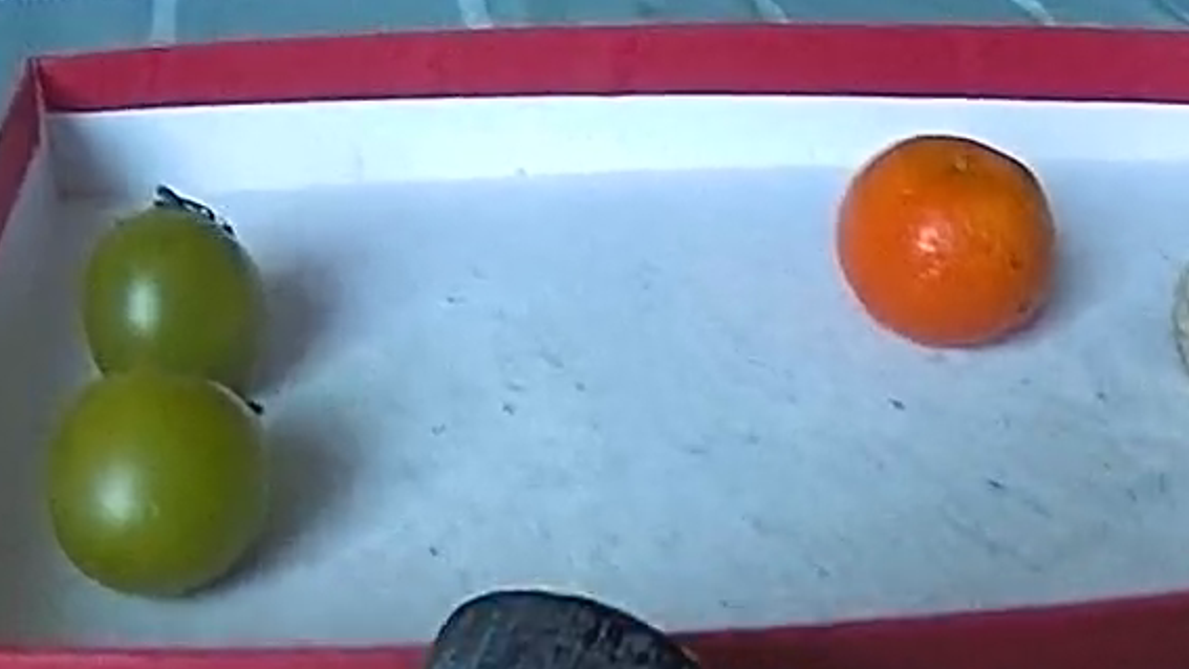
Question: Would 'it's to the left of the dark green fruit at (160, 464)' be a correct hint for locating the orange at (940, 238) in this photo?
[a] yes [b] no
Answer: b

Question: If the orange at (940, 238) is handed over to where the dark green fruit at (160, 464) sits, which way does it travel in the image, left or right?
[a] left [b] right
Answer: a

